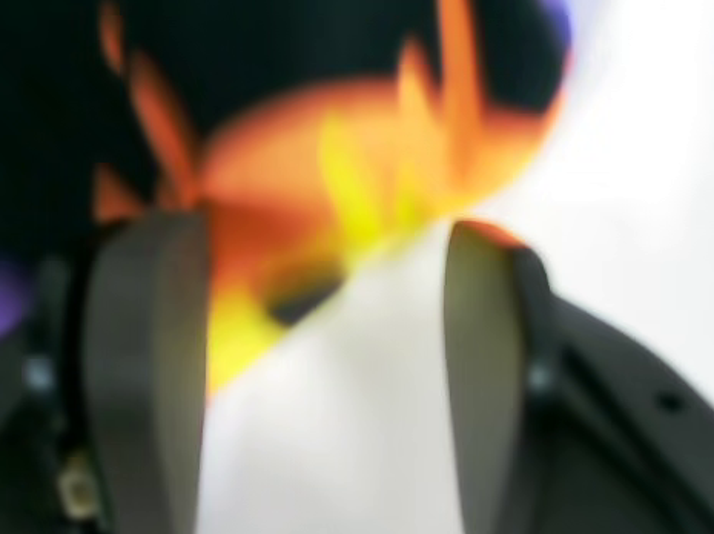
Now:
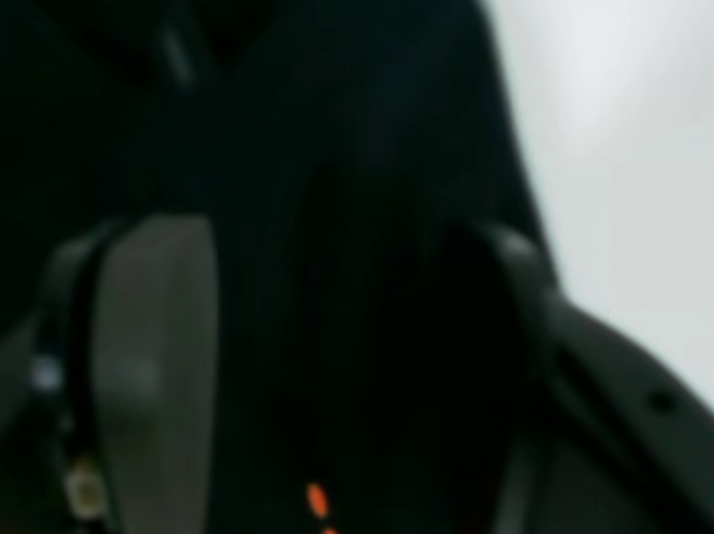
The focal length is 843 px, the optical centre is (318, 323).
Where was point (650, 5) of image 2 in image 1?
out of view
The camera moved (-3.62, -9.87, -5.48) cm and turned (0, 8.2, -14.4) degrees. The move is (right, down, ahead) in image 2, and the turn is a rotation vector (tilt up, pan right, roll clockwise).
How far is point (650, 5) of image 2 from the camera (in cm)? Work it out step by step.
Match in image 1: out of view, so can't triangulate
Estimated depth ≈ 23.4 cm
